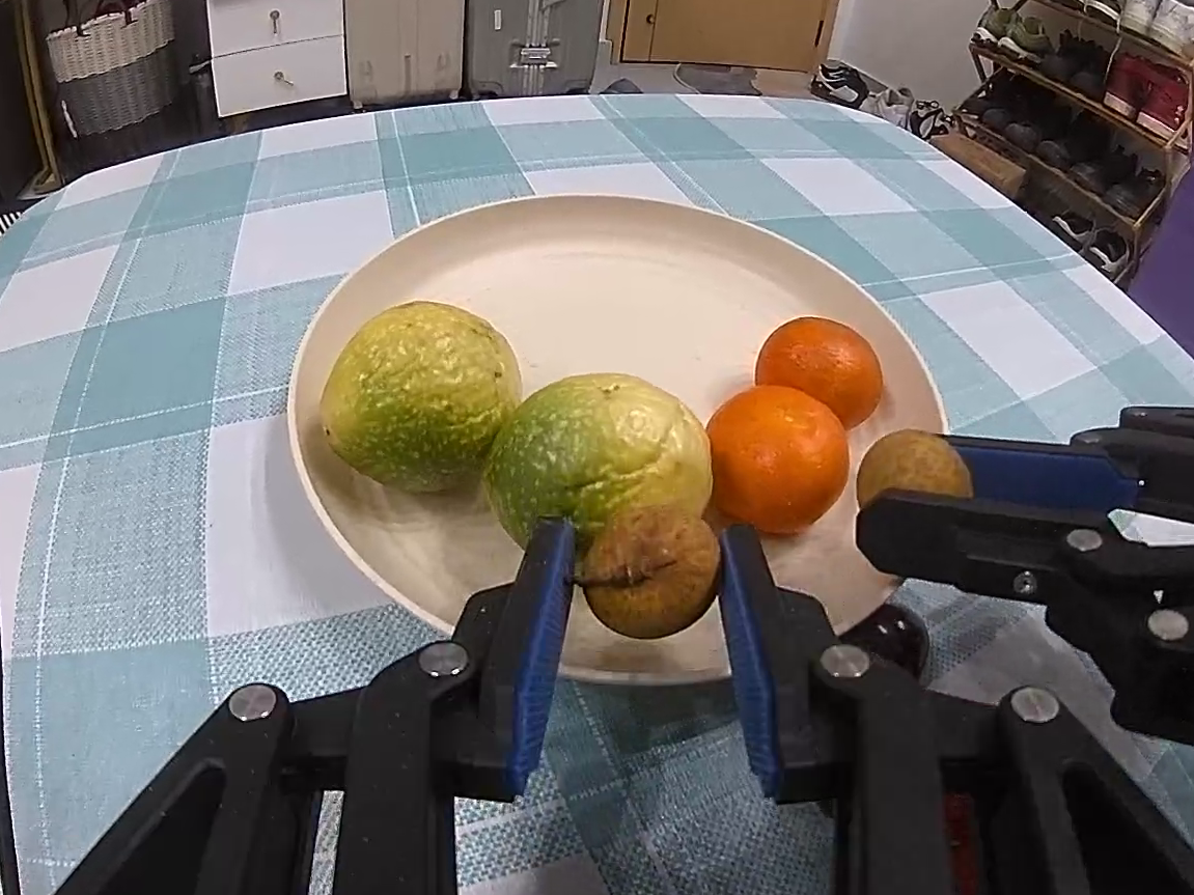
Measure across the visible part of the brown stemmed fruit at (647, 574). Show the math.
True size ≈ 2.7 cm
Edges: (647, 505), (647, 639)
Size in pixels = 639 - 505 = 134 px
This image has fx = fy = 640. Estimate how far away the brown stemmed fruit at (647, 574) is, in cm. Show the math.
Distance from the camera = focal length · true size / size in pixels = 640 · 2.7 / 134 = 12.9 cm
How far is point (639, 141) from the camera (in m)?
0.441
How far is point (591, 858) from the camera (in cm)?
12.3
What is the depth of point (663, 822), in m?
0.132
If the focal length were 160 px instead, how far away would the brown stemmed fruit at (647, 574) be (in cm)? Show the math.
Distance from the camera = focal length · true size / size in pixels = 160 · 2.7 / 134 = 3.2 cm
